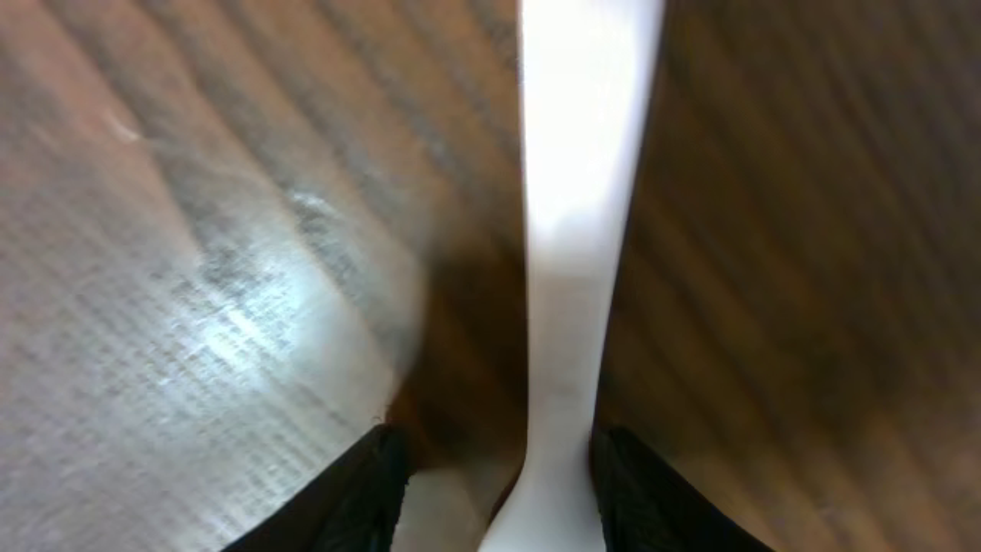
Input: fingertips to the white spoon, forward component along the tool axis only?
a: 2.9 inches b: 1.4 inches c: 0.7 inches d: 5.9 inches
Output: c
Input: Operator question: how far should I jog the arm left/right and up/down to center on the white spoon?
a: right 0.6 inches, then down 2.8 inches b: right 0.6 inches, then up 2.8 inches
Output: b
